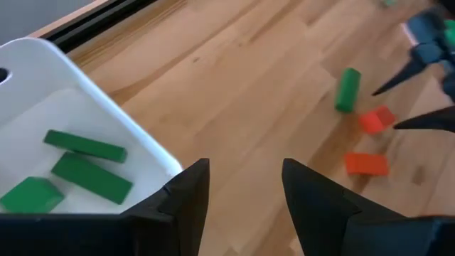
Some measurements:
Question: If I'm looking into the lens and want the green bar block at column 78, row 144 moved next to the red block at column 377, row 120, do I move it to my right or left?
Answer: left

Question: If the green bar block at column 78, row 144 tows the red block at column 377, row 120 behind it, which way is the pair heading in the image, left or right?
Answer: left

